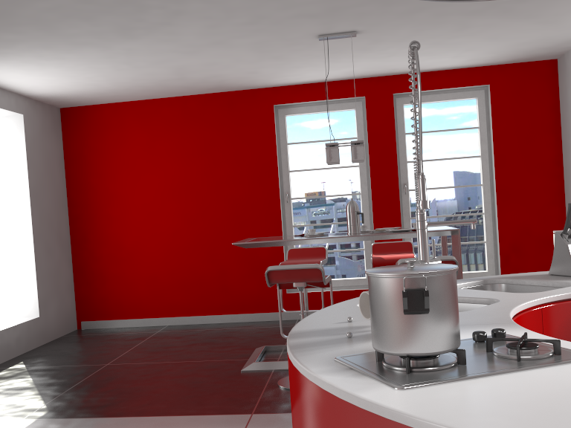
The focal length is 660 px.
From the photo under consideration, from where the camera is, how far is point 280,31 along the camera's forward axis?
202 inches

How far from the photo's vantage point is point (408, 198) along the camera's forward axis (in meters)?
7.32

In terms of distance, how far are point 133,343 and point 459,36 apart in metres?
4.18

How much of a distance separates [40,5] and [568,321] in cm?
349

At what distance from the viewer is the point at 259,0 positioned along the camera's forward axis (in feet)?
14.2

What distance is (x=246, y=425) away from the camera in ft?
12.4

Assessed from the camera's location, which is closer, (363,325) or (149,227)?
(363,325)

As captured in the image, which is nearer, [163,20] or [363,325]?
[363,325]

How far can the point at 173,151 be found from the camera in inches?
294

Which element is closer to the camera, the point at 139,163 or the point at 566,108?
the point at 566,108

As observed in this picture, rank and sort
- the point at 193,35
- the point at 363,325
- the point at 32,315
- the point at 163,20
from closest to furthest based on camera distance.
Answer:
the point at 363,325
the point at 163,20
the point at 193,35
the point at 32,315

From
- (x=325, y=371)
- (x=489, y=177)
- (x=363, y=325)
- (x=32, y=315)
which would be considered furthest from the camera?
(x=489, y=177)

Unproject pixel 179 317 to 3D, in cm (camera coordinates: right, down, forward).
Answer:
(-121, 119, 747)

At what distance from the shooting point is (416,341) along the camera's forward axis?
4.24ft

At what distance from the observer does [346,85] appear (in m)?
7.27

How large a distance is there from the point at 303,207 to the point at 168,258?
1.65m

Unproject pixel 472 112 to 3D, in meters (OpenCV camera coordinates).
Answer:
(2.01, -1.09, 7.26)

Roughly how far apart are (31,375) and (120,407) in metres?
1.49

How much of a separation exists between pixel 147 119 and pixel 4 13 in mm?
3364

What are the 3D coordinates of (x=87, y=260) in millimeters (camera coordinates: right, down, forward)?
(-2314, 542, 7589)

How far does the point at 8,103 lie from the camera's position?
6427mm

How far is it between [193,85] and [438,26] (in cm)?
267

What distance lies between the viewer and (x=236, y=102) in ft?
24.3
